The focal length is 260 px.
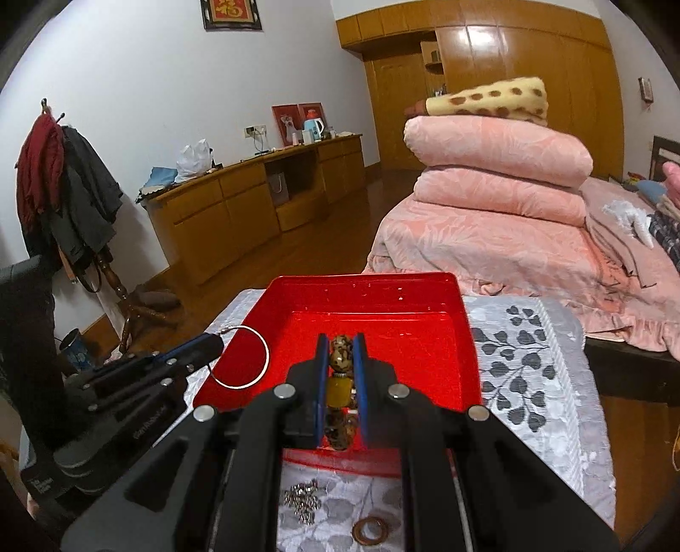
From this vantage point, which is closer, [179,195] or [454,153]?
[454,153]

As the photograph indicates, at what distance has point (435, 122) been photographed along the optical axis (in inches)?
27.14

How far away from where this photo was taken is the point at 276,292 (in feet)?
1.178

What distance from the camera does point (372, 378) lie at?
0.084m

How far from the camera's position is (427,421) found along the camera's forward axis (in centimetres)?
6.1

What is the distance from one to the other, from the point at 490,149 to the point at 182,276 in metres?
1.836

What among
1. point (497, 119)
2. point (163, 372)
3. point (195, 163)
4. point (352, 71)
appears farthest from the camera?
point (352, 71)

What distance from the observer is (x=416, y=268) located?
2.390ft

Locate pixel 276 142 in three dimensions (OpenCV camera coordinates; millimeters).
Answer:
(-610, -1293, 2197)

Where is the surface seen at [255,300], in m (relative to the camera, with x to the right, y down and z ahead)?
(-0.150, 0.038, 0.441)

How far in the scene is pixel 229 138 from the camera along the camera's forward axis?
179.6 cm

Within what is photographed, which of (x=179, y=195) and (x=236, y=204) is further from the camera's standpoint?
(x=236, y=204)

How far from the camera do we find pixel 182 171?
131.4 centimetres

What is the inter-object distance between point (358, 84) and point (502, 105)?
330.1cm

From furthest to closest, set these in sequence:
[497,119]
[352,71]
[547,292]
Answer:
[352,71]
[497,119]
[547,292]

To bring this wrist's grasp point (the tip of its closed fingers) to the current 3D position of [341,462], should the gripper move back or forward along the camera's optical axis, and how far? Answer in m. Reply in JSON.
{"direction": "forward", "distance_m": 0.035}

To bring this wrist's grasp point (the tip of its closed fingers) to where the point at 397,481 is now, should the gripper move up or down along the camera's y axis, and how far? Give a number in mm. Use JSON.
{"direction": "down", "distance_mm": 139}

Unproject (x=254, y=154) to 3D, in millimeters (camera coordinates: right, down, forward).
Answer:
(-763, -1097, 2030)

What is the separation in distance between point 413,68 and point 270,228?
302.9cm

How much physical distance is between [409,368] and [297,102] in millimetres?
2820

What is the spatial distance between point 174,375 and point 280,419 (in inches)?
3.46

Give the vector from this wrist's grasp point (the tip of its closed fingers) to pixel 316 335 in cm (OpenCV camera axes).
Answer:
(-3.5, 4.1, 22.0)

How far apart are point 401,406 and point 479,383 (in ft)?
0.473

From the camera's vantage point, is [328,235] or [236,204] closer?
[236,204]

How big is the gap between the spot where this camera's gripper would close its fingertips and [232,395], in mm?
193

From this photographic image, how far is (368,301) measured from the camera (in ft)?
1.162

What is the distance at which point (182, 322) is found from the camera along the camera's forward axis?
1.262m
